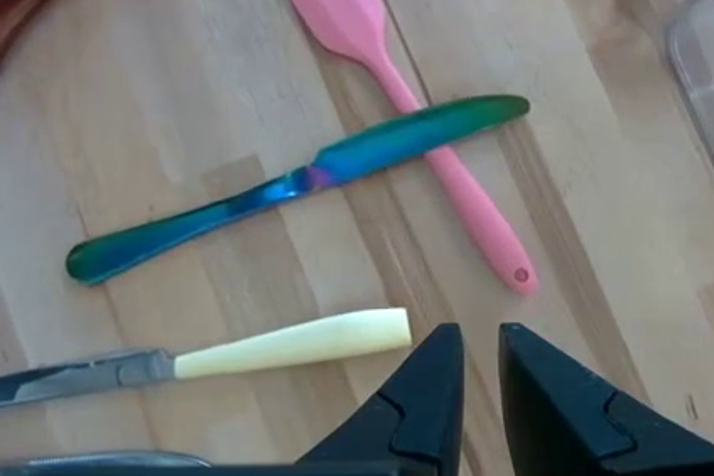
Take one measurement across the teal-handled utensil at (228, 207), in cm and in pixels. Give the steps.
True size ≈ 22.5 cm
Endpoints: (67, 271), (512, 96)
Apparent size = √((512 − 67)² + (271 − 96)²) = 478 px
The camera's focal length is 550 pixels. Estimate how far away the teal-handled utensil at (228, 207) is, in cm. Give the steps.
Depth = focal length × true size / apparent size = 550 × 22.5 / 478 = 25.9 cm
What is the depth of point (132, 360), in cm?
25.5
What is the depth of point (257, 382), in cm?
25.9
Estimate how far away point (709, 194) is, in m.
0.281
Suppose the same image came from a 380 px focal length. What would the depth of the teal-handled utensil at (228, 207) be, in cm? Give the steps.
Depth = focal length × true size / apparent size = 380 × 22.5 / 478 = 17.9 cm
